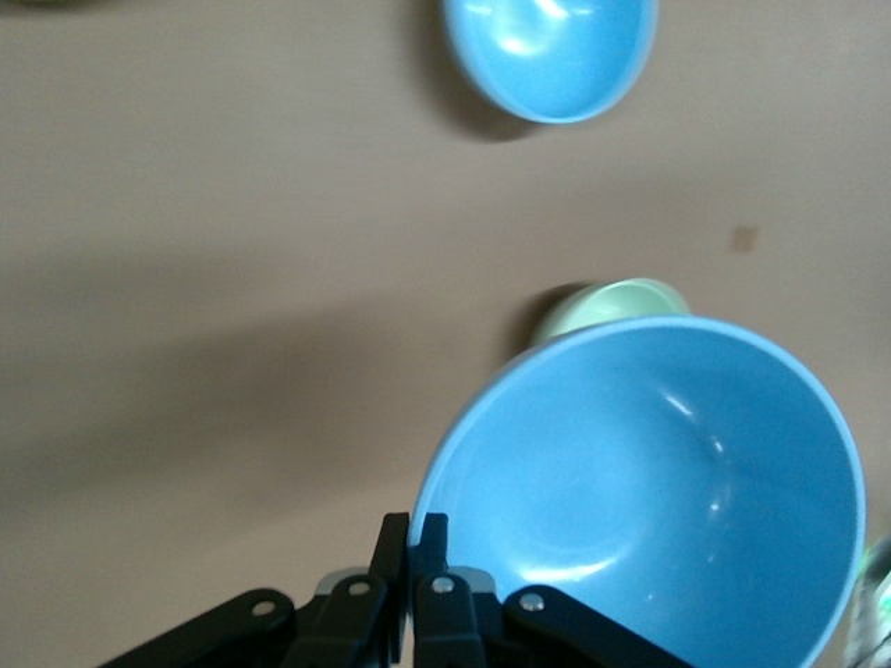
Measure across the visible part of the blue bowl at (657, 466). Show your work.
Physical size ≈ 11.8 cm
Edges: (466, 409), (861, 546)
Size in pixels = √((861 - 466)² + (546 - 409)²) = 418 px
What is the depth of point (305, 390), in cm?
38.5
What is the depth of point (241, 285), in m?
0.350
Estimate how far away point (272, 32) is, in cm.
31.7
